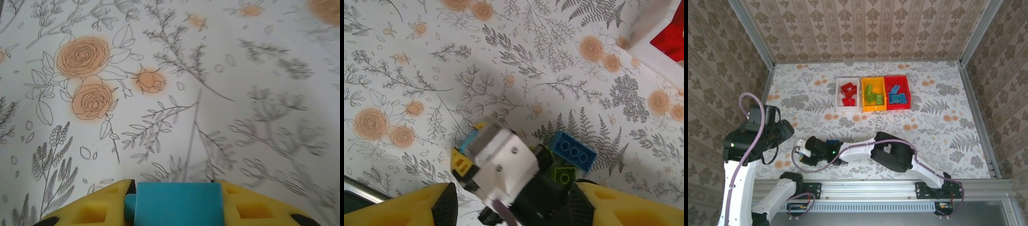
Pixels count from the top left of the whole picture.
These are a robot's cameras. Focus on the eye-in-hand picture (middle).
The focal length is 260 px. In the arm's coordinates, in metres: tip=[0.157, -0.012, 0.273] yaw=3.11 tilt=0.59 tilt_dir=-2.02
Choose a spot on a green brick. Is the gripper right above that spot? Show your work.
Green brick: at (563, 174)
Spot straight below the gripper: (471, 152)
Gap right in the picture ≈ 0.136 m
Gap up in the picture ≈ -0.048 m
Picture right, in the arm's axes = (cos(yaw), sin(yaw)) = (cos(3.11), sin(3.11)) = (-1.000, 0.032)
Picture up, in the arm's axes = (-sin(yaw), cos(yaw)) = (-0.032, -1.000)
Move = gap right × picture right + gap up × picture up = 0.136 × (-1.000, 0.032) + (-0.048) × (-0.032, -1.000) = (-0.134, 0.052) m
Target = tip + move = (0.157, -0.012) + (-0.134, 0.052) = (0.023, 0.040) m
Distance to move = √((-0.134)² + 0.052²) = 0.144 m
Lined up (within 0.02 m)? 0.144 ≥ 0.02, so no
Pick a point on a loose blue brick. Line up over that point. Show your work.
Loose blue brick: at (574, 152)
Spot straight below the gripper: (471, 152)
Gap right in the picture ≈ 0.156 m
Gap up in the picture ≈ -0.019 m
Picture right, in the arm's axes = (cos(yaw), sin(yaw)) = (cos(3.11), sin(3.11)) = (-1.000, 0.032)
Picture up, in the arm's axes = (-sin(yaw), cos(yaw)) = (-0.032, -1.000)
Move = gap right × picture right + gap up × picture up = 0.156 × (-1.000, 0.032) + (-0.019) × (-0.032, -1.000) = (-0.155, 0.024) m
Target = tip + move = (0.157, -0.012) + (-0.155, 0.024) = (0.002, 0.012) m
Distance to move = √((-0.155)² + 0.024²) = 0.157 m
Lined up before the move (within 0.02 m)? 0.157 ≥ 0.02, so no
